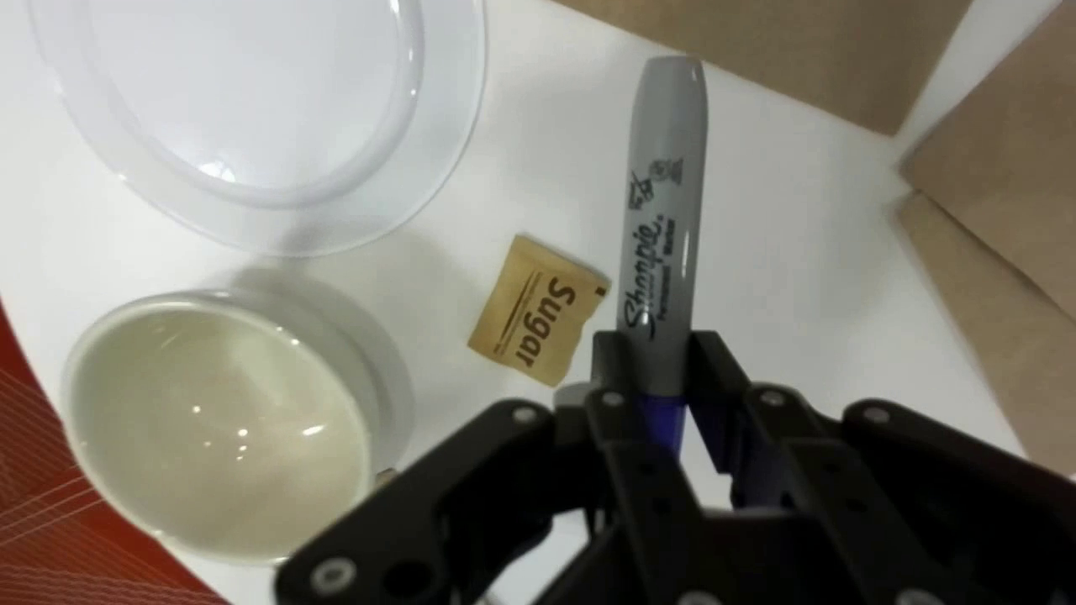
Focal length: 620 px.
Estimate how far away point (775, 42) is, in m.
0.236
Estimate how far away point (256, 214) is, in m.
0.277
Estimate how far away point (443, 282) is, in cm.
28.5
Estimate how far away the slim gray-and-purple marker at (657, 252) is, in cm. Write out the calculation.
Actual size ≈ 1.9 cm
Edges: (622, 250), (696, 256)
Size in pixels = √((696 − 622)² + (256 − 250)²) = 74 px
Depth = focal length × actual size / size in pixels = 620 × 1.9 / 74 = 15.9 cm
